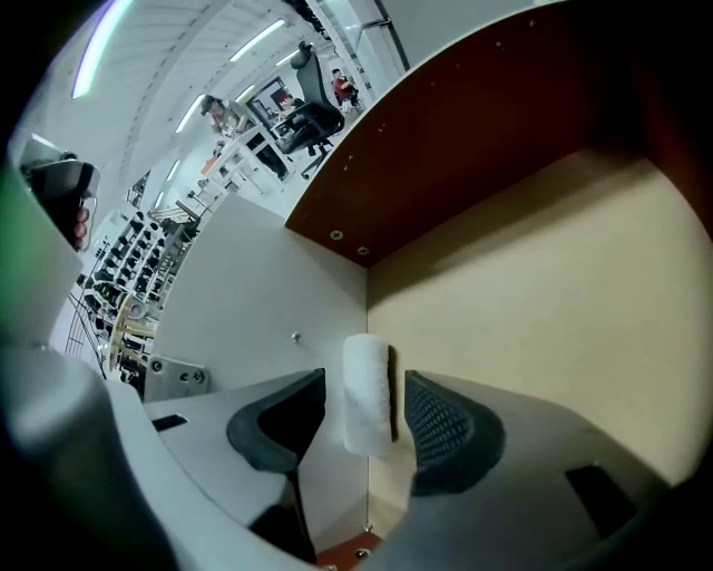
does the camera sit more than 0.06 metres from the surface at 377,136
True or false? True.
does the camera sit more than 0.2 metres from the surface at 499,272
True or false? False.
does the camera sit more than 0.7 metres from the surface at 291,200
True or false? True.
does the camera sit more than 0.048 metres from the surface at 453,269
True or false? True.
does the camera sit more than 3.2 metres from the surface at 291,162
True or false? False.
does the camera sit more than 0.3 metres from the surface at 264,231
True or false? False.
